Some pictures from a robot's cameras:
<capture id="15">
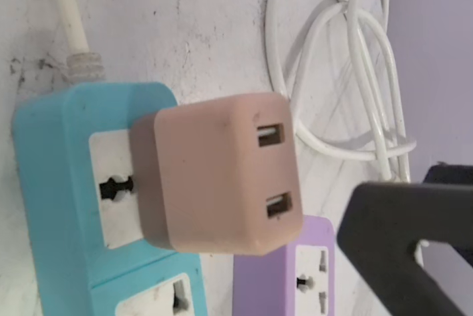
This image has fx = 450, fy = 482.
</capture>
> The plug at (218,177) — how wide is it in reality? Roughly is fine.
Approximately 0.05 m
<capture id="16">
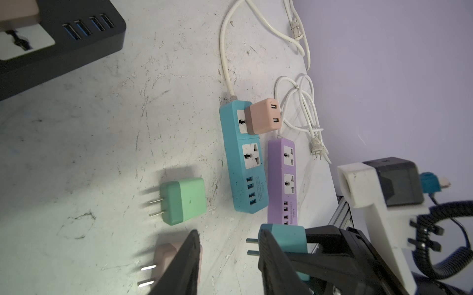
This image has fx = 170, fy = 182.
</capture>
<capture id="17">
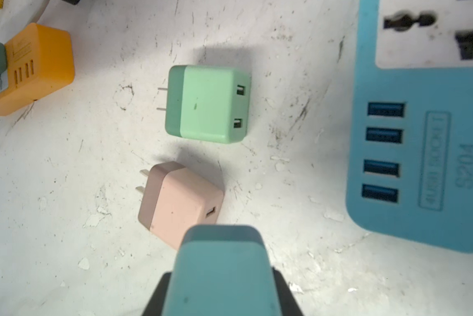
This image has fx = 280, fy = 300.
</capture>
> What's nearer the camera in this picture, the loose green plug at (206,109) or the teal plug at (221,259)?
The teal plug
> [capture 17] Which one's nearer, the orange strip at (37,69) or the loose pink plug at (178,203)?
The loose pink plug
